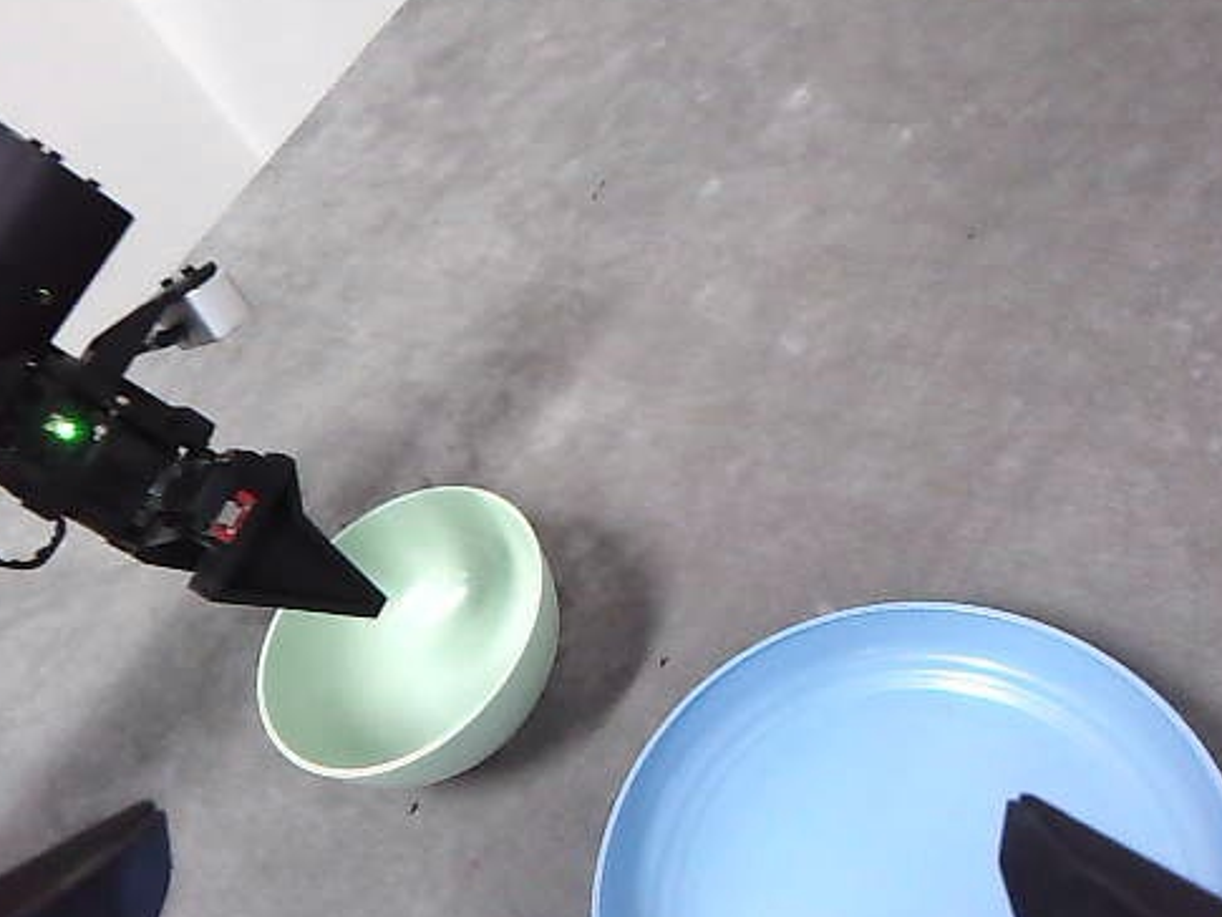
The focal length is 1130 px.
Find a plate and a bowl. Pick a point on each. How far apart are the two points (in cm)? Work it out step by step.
Plate: pixel (930, 882), depth ≈ 36.7 cm
Bowl: pixel (414, 633), depth ≈ 52.1 cm
Gap across the image ≈ 20.2 cm
Depth gap = 52.1 − 36.7 = 15.4 cm
Distance = √(gap across the image² + depth gap²) = √(20.2² + 15.4²) = 25.4 cm
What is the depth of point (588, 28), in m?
0.784
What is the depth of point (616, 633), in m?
0.483
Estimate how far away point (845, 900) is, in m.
0.375
